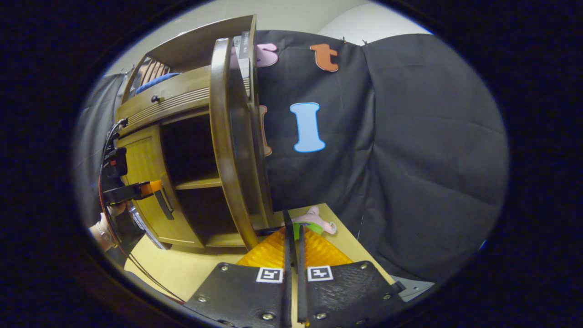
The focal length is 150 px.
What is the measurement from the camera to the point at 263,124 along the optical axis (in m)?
0.778

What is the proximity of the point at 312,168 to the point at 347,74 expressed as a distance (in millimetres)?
786

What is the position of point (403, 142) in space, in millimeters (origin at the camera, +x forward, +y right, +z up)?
(686, 669, 166)

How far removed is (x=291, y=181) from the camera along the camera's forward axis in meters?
0.876

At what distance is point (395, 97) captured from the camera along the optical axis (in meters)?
0.654

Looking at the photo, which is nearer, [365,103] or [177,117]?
[177,117]

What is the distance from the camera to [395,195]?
2.570ft

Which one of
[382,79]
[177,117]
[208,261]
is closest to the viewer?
[177,117]

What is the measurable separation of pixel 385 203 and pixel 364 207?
221 mm

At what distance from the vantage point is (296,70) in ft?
2.356

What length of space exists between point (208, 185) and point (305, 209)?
0.634 m

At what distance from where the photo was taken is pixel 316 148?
0.839 meters

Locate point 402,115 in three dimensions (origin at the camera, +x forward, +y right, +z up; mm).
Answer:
(648, 666, 351)

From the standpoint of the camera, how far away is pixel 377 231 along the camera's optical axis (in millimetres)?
952

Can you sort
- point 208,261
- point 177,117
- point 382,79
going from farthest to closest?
point 382,79, point 208,261, point 177,117

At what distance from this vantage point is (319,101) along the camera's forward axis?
31.38 inches

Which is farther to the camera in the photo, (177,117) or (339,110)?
(339,110)

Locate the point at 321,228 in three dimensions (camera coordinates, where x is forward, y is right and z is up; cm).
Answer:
(56.8, 12.6, -29.9)

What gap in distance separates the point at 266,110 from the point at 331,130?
1.324ft

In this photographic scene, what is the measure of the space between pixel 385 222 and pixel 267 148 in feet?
3.435

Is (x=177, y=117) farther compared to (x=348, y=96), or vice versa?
(x=348, y=96)

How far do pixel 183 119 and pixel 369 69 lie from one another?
1189 millimetres

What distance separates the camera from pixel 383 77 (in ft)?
2.190
